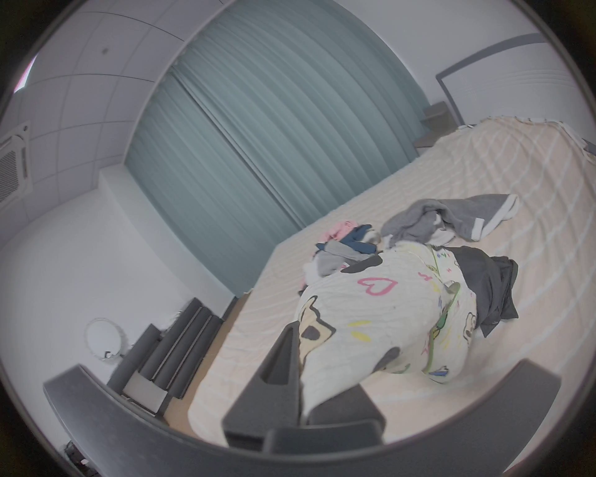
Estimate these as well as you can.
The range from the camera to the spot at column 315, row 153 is 1.3 metres.
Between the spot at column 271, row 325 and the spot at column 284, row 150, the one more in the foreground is the spot at column 271, row 325.
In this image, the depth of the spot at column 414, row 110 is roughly 1.0 metres.
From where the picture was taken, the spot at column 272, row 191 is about 1.5 metres away.
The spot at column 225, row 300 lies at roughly 2.2 metres from the camera.
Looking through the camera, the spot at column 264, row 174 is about 1.5 metres away.
